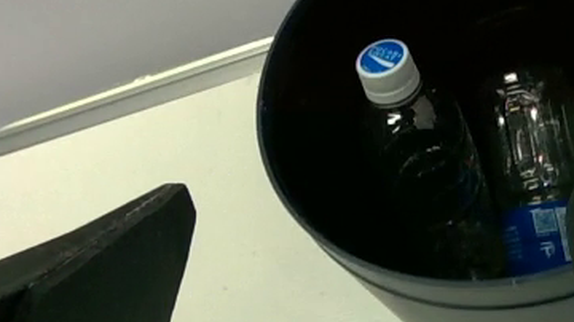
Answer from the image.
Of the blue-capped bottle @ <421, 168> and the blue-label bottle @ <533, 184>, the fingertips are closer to the blue-capped bottle.
